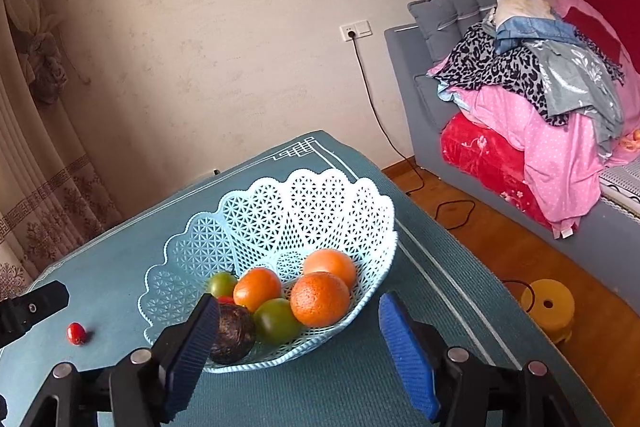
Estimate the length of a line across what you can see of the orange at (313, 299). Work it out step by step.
Actual size ≈ 3.8 cm
Edges: (289, 299), (349, 299)
Size in the image = 349 - 289 = 60 px
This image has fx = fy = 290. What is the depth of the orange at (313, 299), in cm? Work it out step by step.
Distance from the camera = focal length · actual size / size in the image = 290 · 3.8 / 60 = 18.4 cm
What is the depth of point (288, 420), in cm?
15.7
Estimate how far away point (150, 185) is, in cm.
142.0
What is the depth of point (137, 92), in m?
1.19
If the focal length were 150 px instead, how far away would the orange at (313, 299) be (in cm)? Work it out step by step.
Distance from the camera = focal length · actual size / size in the image = 150 · 3.8 / 60 = 9.5 cm
